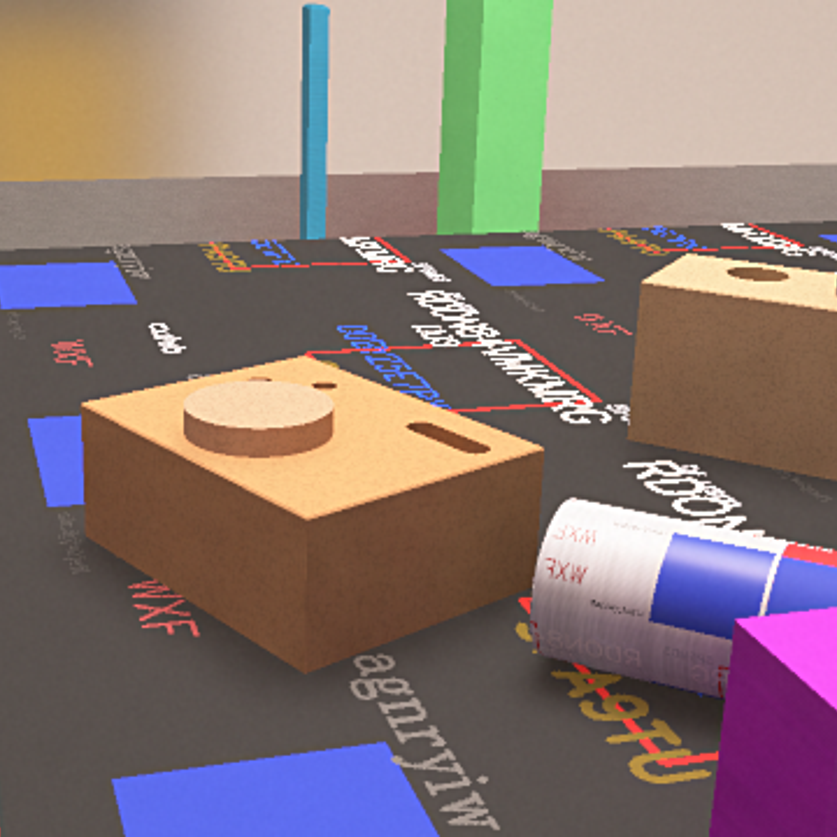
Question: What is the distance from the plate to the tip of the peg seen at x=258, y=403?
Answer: 0.7 centimeters.

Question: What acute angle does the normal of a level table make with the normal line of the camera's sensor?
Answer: 71 deg.

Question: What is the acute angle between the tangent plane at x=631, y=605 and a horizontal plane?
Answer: 72 deg.

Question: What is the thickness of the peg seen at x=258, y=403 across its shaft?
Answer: 3.4 centimeters.

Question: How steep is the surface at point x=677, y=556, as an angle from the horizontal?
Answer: 31 deg.

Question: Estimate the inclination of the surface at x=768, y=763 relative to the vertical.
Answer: 0 deg.

